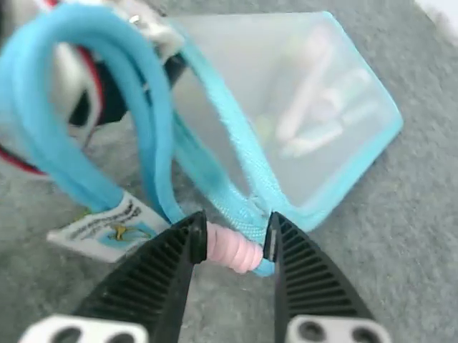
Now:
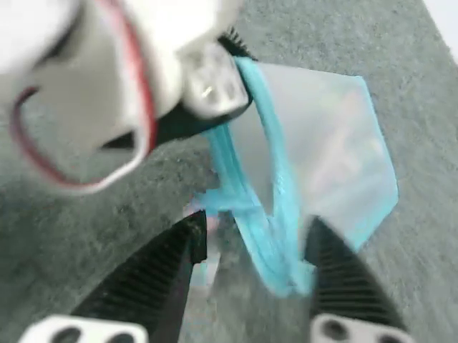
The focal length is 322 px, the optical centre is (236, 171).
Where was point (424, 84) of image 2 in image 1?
[393, 38]
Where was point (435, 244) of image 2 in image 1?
[446, 209]
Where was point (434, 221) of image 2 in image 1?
[439, 184]
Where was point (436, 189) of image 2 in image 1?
[433, 147]
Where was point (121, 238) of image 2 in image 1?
[80, 286]
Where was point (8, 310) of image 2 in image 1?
out of view
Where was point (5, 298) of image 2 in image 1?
out of view
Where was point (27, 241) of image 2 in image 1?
out of view
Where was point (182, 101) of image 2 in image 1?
moved
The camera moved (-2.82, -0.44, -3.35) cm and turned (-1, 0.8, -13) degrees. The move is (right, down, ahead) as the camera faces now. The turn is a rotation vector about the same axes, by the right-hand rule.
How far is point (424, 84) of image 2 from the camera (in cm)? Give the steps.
In image 1: (393, 38)
Lens distortion: small
With the camera's turn undone = (393, 38) rotated by (1, -0.8, 13) degrees = (415, 71)
Parallax in y = 71 - 84 = -13 px
Pixels from centre = 71 - 171 = -100 px
Depth = (focal length * move down - pixels from centre * move ahead) / parallax = (322 * (-0.44) - (-100) * (-3.35)) / (-13) = (-141.68 - 335) / (-13) = -476.68 / (-13) = 36.7 cm
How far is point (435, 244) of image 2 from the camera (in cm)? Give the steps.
In image 1: (446, 209)
Lens distortion: small
With the camera's turn undone = (446, 209) rotated by (1, -0.8, 13) degrees = (426, 248)
Parallax in x = 426 - 435 = -9 px, too small to triangulate
Estimated depth ~ 32.5 cm
